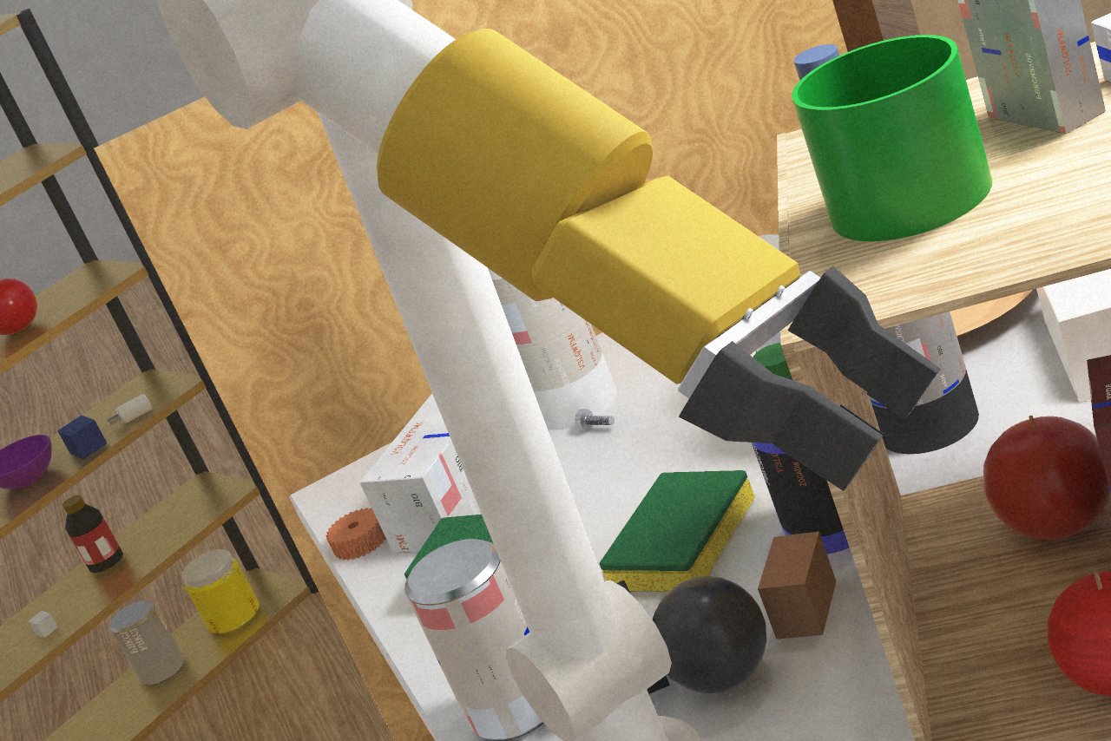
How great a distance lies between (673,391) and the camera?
4.847 ft

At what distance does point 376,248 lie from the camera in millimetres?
839

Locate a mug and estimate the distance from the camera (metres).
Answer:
(893,139), 0.879 metres

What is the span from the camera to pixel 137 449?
136.80 inches

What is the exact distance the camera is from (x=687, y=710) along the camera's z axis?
1.100 meters

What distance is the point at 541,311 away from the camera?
4.717ft

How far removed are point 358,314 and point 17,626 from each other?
1096 millimetres

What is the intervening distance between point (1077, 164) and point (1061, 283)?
0.366 metres

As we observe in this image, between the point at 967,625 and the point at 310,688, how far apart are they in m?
1.577

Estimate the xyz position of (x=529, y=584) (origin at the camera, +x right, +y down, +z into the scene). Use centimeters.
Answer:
(-1.4, 11.5, 93.3)

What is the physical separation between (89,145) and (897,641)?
172.4 centimetres

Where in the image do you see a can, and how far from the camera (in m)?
[473, 633], 1.095 m

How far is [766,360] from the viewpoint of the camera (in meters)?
1.156

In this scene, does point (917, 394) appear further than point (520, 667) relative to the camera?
No

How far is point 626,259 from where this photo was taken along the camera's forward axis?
1.813 ft

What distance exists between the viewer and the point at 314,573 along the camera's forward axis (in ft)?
5.787

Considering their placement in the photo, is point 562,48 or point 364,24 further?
point 562,48

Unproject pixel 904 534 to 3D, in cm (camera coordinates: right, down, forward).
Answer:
(23.5, 11.0, 116.6)

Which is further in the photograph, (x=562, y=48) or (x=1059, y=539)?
(x=562, y=48)
